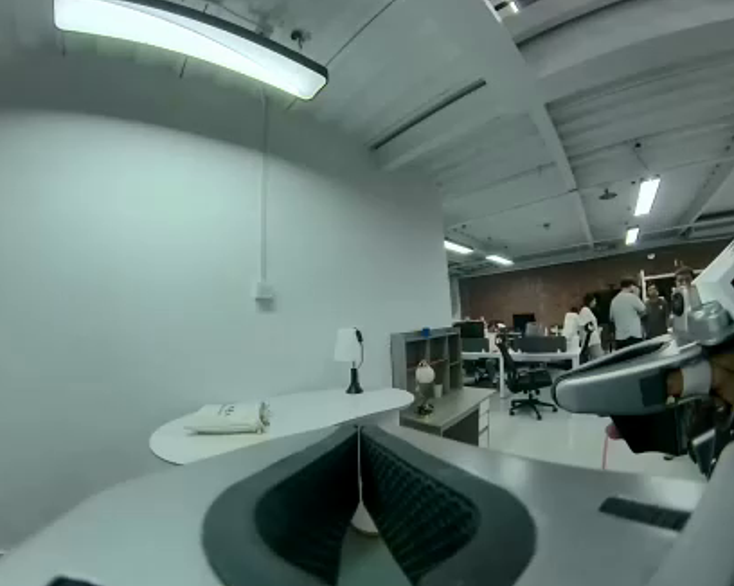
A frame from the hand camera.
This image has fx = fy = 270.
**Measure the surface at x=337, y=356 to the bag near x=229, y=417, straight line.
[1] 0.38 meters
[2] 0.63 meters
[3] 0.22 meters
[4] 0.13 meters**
[2] 0.63 meters

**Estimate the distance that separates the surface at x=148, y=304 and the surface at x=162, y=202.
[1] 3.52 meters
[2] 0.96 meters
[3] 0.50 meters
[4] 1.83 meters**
[3] 0.50 meters

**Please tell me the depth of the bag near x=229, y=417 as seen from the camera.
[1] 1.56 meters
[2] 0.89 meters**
[2] 0.89 meters

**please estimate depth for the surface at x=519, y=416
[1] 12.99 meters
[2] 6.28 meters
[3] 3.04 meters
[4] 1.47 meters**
[3] 3.04 meters

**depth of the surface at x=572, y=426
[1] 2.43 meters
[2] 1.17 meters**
[1] 2.43 meters

